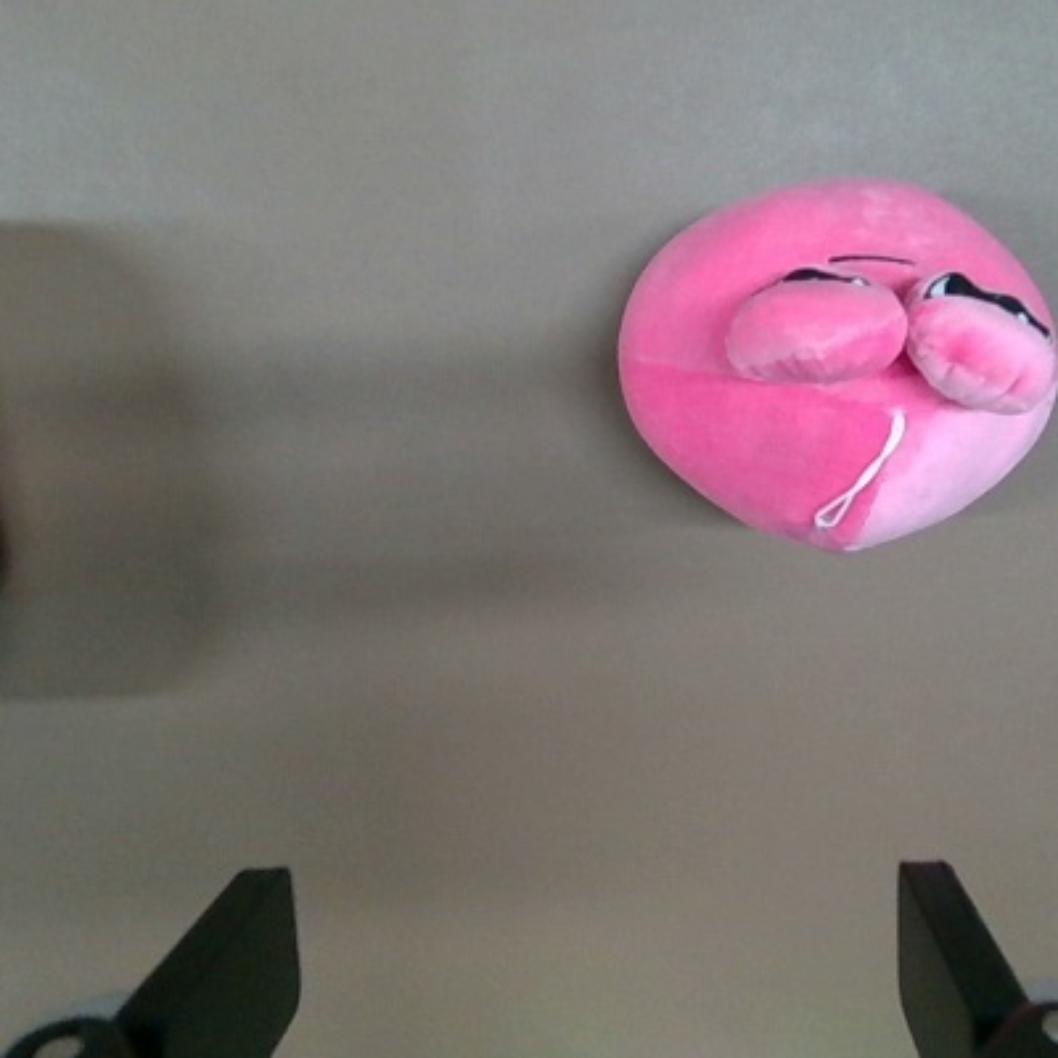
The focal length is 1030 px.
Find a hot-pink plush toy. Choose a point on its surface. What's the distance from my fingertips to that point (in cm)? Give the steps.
Where the fingertips would meet: pixel (597, 881), depth ≈ 16.4 cm
Hot-pink plush toy: pixel (837, 353), depth ≈ 32.0 cm
Forward = object depth - fingertip depth = 32.0 - 16.4 = 15.6 cm
Right of the fingertips ≈ 6.5 cm
Down from the fingertips ≈ -10.9 cm
Distance = sqrt(forward^2 + right^2 + down^2) = sqrt(15.6^2 + 6.5^2 + (-10.9)^2) = 20.1 cm
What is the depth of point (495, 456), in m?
0.528
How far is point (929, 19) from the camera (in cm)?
46.6
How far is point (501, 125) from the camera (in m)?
0.483
